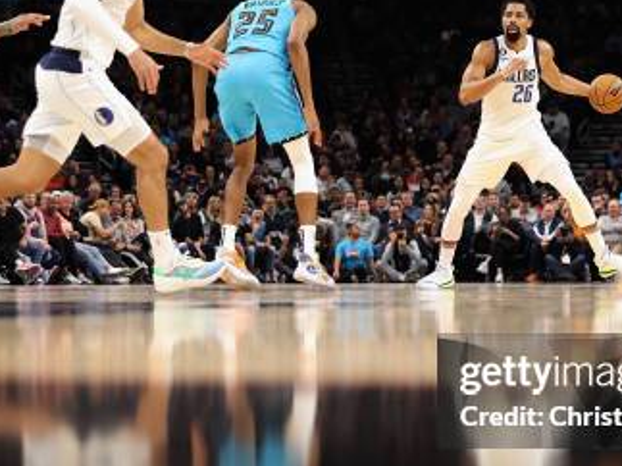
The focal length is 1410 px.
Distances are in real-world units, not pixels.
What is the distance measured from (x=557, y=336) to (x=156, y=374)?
49.1 inches

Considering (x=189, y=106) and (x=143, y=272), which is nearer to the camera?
(x=143, y=272)

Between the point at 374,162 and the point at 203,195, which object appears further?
the point at 374,162

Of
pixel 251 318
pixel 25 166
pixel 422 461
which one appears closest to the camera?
pixel 422 461

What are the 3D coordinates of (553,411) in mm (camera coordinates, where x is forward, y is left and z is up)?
(2156, -373, -273)

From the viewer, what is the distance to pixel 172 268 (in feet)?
22.7

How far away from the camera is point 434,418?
219cm

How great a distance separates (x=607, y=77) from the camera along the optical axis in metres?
8.85

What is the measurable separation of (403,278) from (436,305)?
32.2 ft

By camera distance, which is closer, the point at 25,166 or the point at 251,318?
the point at 251,318

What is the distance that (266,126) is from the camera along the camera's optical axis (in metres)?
8.74

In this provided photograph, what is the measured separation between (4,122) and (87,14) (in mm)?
15892

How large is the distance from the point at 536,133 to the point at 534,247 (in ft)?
22.7

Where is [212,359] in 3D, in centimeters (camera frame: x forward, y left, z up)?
(331, 23, -30)

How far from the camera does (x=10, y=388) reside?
270 centimetres

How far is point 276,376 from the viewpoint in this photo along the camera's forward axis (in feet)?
9.48

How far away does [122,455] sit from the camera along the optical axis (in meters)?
1.86

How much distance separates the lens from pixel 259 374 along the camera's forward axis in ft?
9.61

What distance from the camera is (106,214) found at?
1536cm

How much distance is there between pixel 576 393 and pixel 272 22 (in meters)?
6.72

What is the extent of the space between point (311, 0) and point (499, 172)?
1992 centimetres

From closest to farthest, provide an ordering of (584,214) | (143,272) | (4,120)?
(584,214), (143,272), (4,120)

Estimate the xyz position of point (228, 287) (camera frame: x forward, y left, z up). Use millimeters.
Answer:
(8363, 491, -325)
